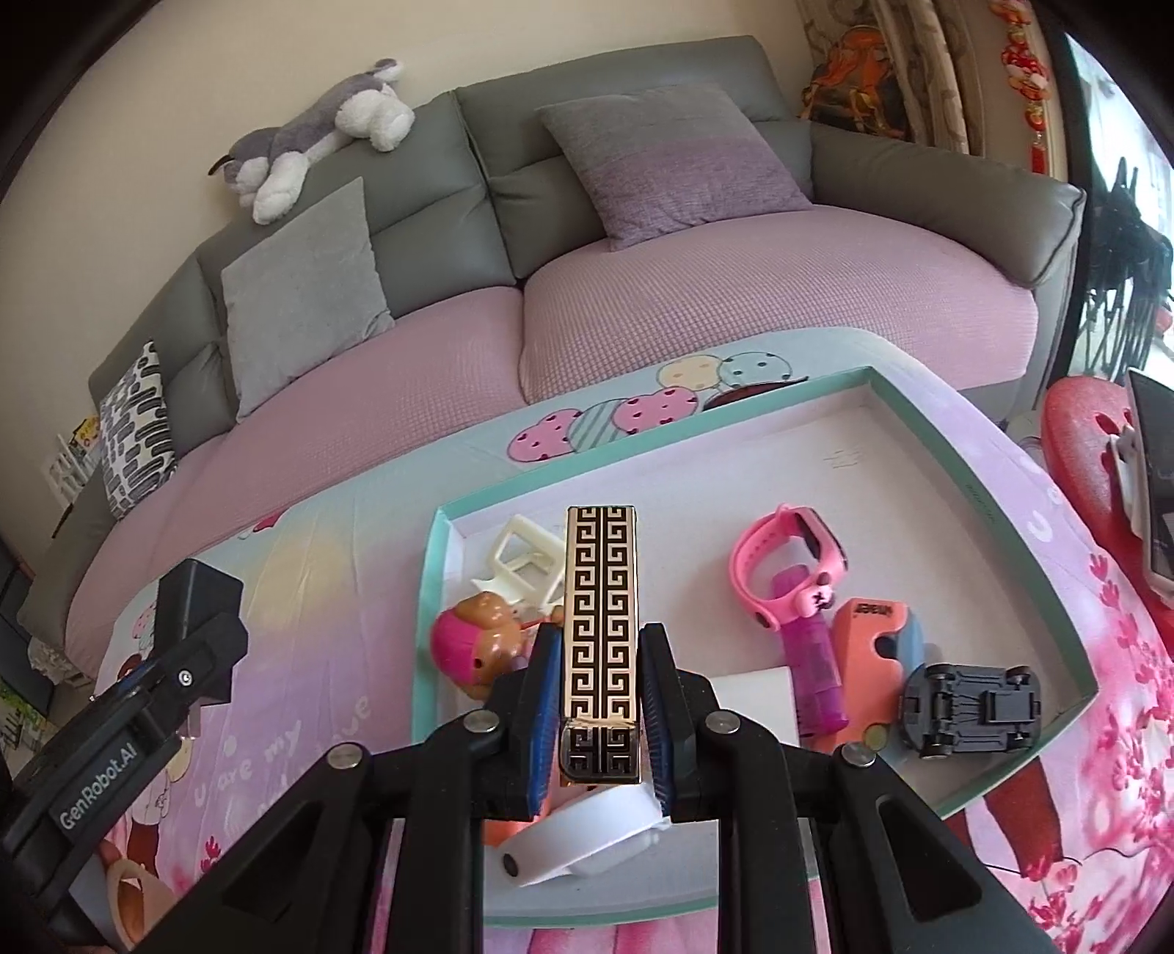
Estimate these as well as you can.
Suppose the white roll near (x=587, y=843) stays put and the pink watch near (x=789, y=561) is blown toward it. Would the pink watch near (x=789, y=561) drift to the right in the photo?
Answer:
no
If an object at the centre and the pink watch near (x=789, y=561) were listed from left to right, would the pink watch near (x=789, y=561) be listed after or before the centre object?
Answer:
after
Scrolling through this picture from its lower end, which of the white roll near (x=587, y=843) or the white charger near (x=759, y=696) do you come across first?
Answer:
the white roll
